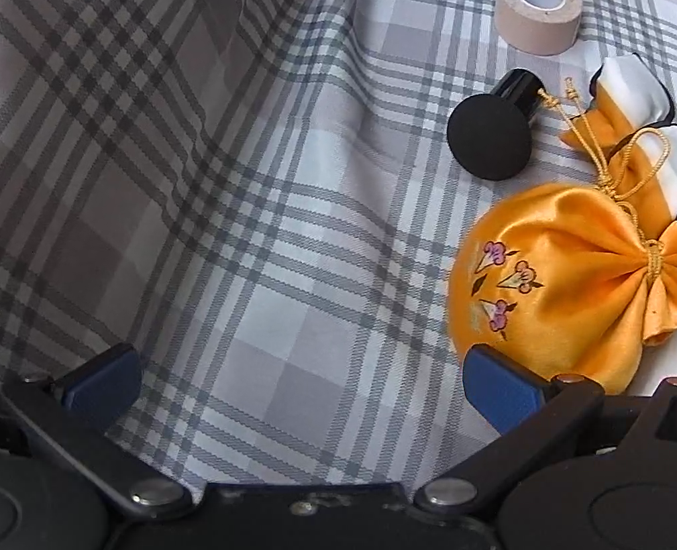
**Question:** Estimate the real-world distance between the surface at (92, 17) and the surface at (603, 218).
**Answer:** About 181 millimetres.

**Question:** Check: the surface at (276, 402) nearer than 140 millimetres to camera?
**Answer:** no

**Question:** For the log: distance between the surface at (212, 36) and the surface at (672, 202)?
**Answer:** 194 millimetres

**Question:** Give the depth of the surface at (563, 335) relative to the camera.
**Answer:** Looks like 141 millimetres.

